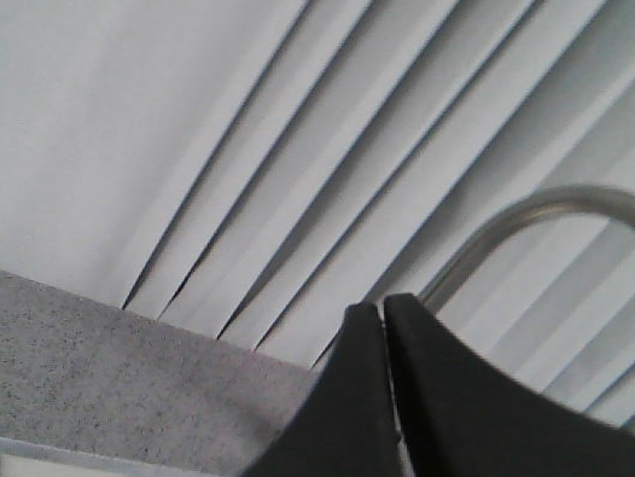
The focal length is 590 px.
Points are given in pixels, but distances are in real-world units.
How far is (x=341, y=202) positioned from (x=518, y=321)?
0.33 m

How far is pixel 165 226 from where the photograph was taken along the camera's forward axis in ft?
1.85

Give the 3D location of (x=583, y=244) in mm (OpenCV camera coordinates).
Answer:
(317, 7, 701)

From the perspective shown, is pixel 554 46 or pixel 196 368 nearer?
pixel 554 46

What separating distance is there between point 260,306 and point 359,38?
299mm

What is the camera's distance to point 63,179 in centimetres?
52.1

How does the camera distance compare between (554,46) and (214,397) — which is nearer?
(554,46)

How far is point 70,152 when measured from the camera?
0.51 meters

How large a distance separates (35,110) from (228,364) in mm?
310

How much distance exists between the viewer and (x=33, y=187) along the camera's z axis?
1.702ft

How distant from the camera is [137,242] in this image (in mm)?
566

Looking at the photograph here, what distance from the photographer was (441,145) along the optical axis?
0.57m

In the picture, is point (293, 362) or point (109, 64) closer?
point (109, 64)

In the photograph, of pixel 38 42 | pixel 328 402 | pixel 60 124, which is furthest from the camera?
pixel 60 124

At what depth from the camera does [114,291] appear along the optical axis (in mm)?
591

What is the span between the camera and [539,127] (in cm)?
57.4

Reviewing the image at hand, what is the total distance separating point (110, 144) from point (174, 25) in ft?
0.39

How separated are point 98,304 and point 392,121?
13.23 inches

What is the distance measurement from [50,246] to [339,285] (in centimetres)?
28.9

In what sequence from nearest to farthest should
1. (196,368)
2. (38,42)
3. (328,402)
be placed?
1. (328,402)
2. (38,42)
3. (196,368)

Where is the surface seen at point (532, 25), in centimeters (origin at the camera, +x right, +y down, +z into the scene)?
(19.2, -19.0, 51.5)

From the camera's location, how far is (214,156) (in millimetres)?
541

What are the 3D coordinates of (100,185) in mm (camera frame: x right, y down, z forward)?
(-192, -48, 531)
